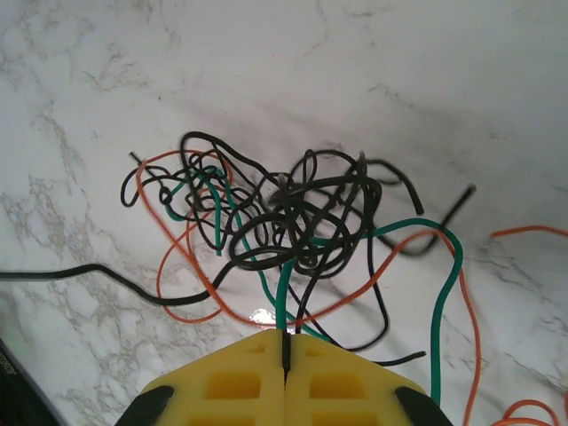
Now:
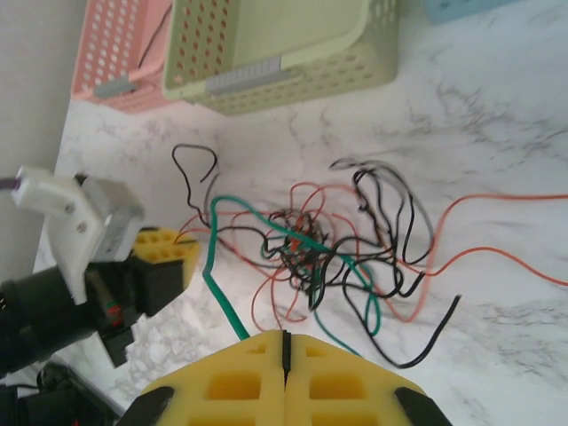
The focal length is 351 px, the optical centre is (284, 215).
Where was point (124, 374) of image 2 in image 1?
[86, 387]
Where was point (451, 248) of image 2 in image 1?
out of view
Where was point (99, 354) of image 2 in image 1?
[44, 334]
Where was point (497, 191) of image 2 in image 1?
out of view
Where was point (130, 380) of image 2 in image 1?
[95, 403]
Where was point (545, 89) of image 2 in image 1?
out of view
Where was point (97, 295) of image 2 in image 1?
out of view
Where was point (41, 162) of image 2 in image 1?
out of view
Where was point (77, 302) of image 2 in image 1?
out of view
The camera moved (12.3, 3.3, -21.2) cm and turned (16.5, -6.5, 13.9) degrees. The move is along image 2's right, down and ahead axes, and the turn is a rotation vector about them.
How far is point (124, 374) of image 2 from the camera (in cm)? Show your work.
In image 1: (86, 387)
Lens distortion: small
Without the rotation = (86, 387) rotated by (-16.5, 6.5, -13.9) degrees = (164, 572)
Parallax in y = 572 − 374 = 198 px
Pixels from centre = 572 − 215 = 357 px
Depth = (focal length × move down − pixels from centre × move ahead) / parallax = (351 × 3.3 − 357 × (-21.2)) / 198 = (1158.3 − (-7568.4)) / 198 = 8726.7 / 198 = 44.1 cm
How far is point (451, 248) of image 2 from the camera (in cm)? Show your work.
In image 1: out of view, so can't triangulate
Depth by eye ≈ 24.2 cm
